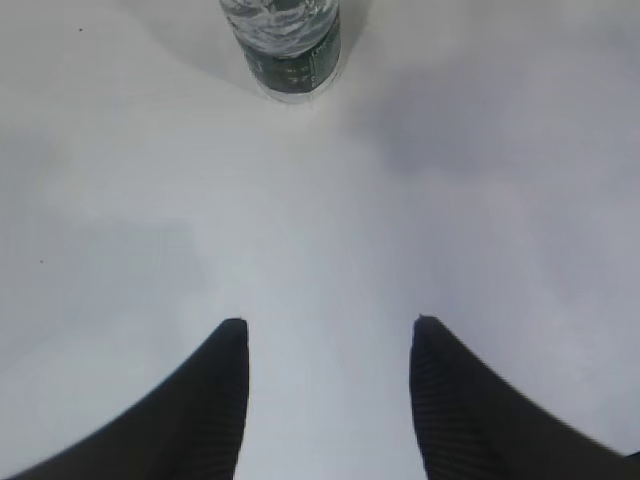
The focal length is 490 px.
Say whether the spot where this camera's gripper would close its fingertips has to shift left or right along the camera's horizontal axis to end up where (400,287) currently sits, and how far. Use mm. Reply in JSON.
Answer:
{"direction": "right", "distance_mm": 49}

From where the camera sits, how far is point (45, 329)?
32.7cm

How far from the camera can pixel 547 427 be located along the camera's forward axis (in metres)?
0.074

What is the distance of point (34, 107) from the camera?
1.124ft

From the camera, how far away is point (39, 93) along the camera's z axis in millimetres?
343

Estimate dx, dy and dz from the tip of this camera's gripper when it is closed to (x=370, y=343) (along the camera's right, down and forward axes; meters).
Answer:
(0.029, 0.045, 0.193)

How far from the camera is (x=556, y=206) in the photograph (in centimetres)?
31.6

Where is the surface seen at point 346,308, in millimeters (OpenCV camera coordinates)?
(16, 55, 316)

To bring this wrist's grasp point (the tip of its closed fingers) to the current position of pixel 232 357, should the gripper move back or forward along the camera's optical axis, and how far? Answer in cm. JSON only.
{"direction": "back", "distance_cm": 2.2}

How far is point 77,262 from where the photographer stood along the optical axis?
1.082ft

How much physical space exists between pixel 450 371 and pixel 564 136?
27.7 cm

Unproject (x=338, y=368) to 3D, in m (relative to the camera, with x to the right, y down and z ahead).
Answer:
(0.011, 0.092, 0.313)

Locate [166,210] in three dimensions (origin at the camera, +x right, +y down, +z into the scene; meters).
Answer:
(-0.103, -0.008, 0.330)

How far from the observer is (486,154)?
1.055 feet

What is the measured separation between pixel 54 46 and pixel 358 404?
1.044 feet

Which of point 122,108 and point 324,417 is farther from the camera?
point 122,108

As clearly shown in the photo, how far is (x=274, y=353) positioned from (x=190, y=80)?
192 mm

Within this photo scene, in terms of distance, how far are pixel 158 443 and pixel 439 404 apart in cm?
5.4

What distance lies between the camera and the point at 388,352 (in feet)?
1.024

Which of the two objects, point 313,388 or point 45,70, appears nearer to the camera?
point 313,388

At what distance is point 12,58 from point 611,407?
0.456 meters

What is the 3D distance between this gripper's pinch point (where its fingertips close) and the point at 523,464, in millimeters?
61

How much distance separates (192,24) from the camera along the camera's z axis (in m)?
0.342

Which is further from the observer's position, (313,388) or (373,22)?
(373,22)

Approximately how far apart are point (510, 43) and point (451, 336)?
0.283 m
